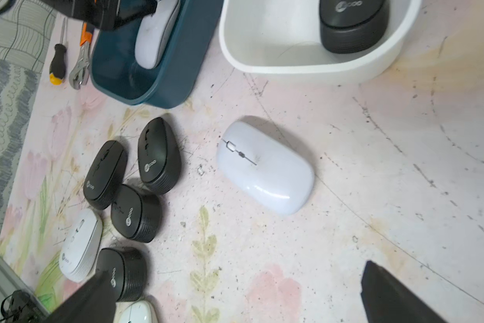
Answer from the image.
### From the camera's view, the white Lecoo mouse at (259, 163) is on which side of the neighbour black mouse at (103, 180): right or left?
right

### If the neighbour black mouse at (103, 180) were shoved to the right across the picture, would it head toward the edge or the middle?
the middle

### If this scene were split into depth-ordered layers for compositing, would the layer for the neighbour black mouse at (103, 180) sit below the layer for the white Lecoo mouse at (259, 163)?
yes

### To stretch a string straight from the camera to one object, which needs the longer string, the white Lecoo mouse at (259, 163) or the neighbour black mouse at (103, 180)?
the neighbour black mouse

